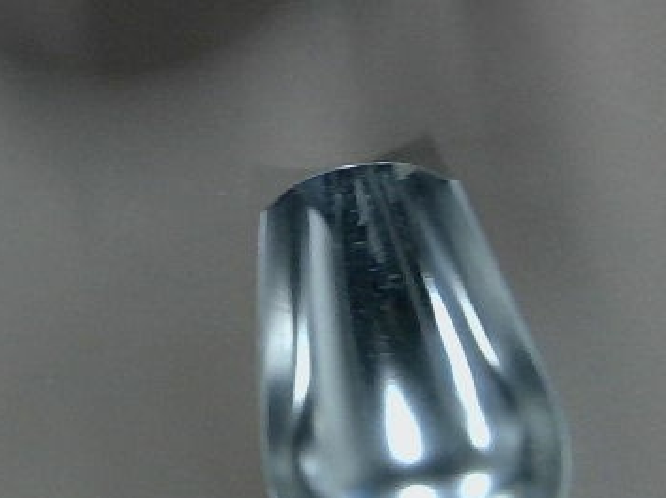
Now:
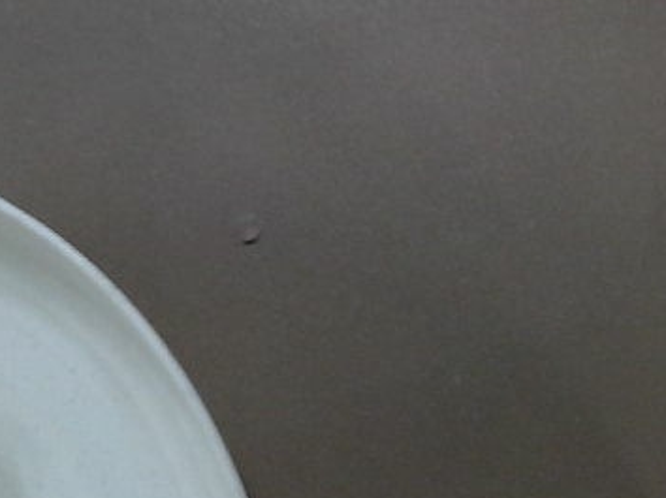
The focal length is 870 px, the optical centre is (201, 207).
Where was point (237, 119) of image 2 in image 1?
out of view
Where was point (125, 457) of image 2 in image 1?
out of view
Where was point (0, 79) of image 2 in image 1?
out of view
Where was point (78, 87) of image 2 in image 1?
out of view
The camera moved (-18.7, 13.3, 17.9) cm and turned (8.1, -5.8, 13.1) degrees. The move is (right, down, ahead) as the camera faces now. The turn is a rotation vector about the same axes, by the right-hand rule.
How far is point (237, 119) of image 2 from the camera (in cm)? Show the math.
Same point in image 1: out of view, so can't triangulate
Depth by eye: about 19.7 cm
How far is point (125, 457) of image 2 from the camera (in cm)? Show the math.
Same point in image 1: out of view, so can't triangulate
Depth by eye: about 17.4 cm
